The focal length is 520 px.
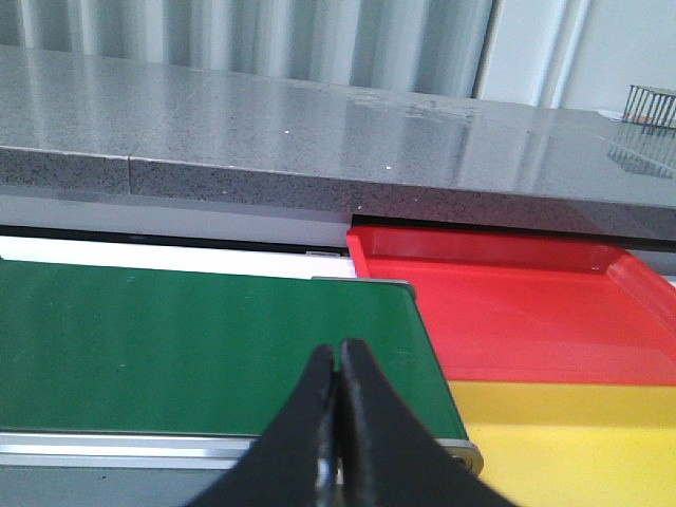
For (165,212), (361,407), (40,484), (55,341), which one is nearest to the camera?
(361,407)

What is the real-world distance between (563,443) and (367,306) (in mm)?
162

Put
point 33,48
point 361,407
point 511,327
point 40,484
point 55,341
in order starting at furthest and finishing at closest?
point 33,48 > point 511,327 > point 55,341 > point 40,484 > point 361,407

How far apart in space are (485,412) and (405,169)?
292 millimetres

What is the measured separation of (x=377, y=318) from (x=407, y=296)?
0.040 meters

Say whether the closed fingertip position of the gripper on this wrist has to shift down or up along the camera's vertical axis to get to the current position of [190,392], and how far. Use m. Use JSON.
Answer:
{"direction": "down", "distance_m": 0.046}

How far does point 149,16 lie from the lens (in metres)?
1.063

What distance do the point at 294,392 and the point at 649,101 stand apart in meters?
1.184

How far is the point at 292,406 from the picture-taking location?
86mm

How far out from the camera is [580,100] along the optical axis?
1.114 m

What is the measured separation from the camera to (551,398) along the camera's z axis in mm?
369

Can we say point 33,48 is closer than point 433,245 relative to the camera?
No

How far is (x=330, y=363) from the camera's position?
0.101m

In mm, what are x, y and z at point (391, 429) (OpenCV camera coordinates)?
(8, 28, 78)

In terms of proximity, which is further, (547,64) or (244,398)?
(547,64)

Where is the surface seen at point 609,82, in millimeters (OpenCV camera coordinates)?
(577, -332, 1102)

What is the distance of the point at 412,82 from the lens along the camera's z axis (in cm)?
110.6

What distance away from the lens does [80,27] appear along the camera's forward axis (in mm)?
1062

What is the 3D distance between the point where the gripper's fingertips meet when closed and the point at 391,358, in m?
0.199

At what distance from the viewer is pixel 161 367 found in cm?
28.2

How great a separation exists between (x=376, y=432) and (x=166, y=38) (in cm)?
114.9

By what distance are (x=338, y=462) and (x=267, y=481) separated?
1.09 inches

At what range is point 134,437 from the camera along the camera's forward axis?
241 millimetres

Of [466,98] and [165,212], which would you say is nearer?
[165,212]

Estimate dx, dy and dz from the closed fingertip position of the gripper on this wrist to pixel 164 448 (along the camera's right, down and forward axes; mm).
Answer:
(-82, 64, 126)

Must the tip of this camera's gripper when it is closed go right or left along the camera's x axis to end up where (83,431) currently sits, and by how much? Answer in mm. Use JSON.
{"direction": "left", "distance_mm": 118}

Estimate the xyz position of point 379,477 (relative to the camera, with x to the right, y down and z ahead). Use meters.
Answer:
(0.006, 0.030, 0.066)
